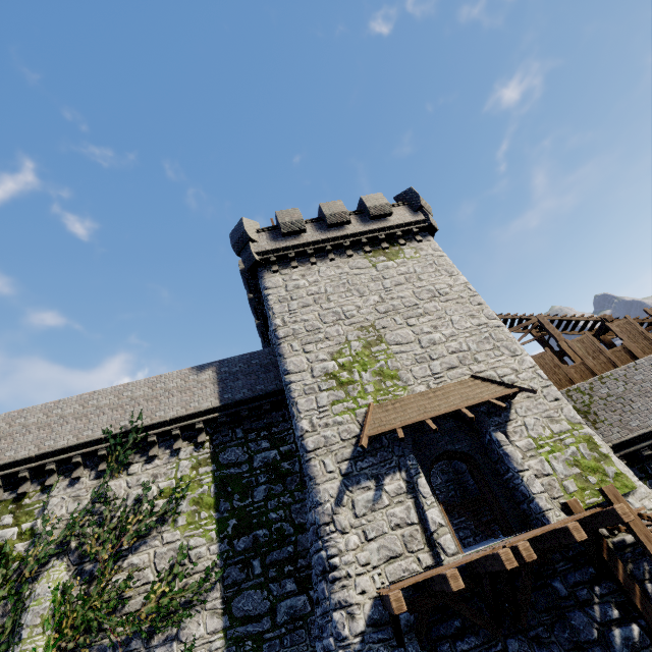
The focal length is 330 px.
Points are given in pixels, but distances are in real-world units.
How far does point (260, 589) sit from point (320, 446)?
526 centimetres

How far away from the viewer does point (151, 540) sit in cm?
1202

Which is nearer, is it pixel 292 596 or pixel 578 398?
pixel 292 596

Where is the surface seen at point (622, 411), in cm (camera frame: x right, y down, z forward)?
(1205, 345, 1323)

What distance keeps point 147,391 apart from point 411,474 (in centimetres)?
1226

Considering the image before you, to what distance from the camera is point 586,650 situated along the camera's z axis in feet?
26.7

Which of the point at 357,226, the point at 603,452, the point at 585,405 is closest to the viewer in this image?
the point at 603,452

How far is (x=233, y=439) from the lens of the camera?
14.3 m

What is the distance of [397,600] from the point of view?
6.88 meters

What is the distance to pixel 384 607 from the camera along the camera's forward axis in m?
8.05

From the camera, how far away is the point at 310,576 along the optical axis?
1127cm

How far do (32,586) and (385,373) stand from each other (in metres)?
14.5

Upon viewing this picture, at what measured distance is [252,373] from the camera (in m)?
15.8

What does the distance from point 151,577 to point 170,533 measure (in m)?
1.33

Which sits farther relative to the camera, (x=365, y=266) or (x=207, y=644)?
(x=365, y=266)

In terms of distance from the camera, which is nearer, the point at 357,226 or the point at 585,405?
the point at 585,405

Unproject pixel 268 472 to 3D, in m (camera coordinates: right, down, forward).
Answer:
(-2.37, 6.02, 13.42)

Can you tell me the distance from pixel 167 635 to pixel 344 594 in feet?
21.5

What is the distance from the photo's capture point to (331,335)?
14.0 meters

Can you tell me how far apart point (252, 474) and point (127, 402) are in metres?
6.76

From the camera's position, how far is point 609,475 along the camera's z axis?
10.3m

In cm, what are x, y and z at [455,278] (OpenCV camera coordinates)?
(638, -233, 1602)

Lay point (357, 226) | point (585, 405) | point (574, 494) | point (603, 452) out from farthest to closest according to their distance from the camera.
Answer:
point (357, 226), point (585, 405), point (603, 452), point (574, 494)
